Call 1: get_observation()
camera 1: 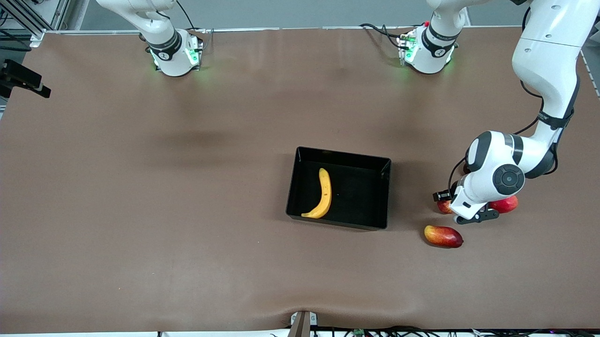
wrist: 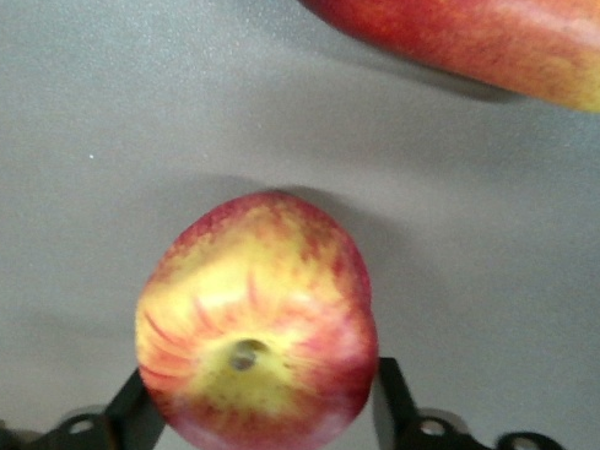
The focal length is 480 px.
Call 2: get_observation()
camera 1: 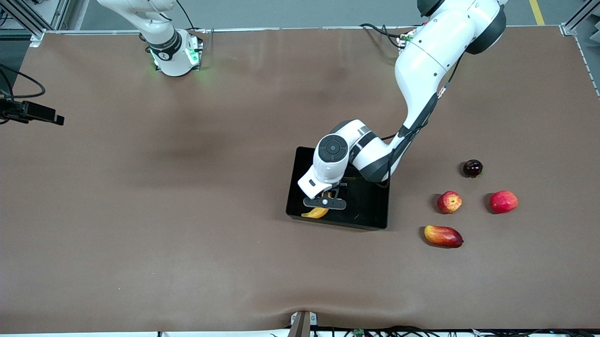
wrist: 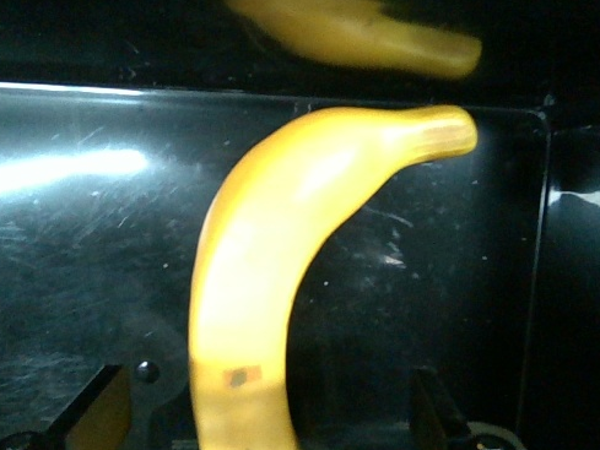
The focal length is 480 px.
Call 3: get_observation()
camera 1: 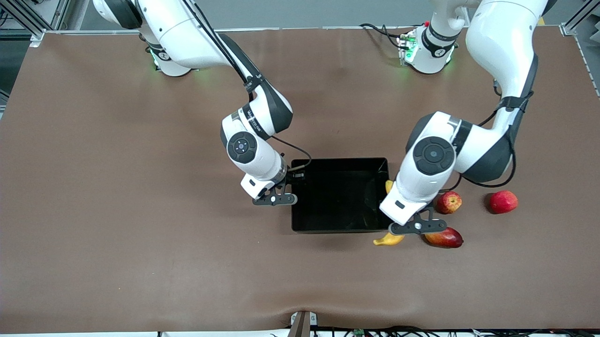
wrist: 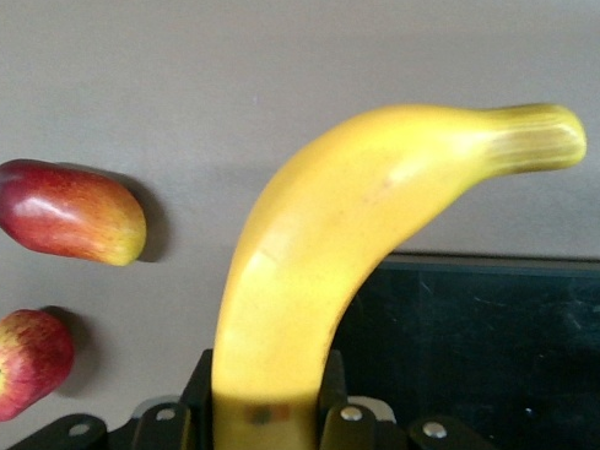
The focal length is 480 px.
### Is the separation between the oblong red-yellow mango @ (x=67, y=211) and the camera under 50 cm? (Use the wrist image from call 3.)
Yes

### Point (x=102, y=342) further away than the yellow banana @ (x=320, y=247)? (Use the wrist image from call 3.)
Yes

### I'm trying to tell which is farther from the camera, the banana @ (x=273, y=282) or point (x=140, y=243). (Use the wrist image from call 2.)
Point (x=140, y=243)

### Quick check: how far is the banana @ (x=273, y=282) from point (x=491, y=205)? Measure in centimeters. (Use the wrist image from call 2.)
About 9 cm

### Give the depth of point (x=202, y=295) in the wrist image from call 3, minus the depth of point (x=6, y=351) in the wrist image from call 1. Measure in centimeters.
16 cm

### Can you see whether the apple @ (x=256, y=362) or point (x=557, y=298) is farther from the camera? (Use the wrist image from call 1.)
Point (x=557, y=298)

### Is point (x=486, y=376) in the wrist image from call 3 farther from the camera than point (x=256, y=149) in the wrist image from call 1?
Yes

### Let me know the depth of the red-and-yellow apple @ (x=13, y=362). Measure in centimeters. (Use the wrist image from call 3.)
About 32 cm

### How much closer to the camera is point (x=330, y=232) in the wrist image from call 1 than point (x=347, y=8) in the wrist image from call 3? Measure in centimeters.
20 cm

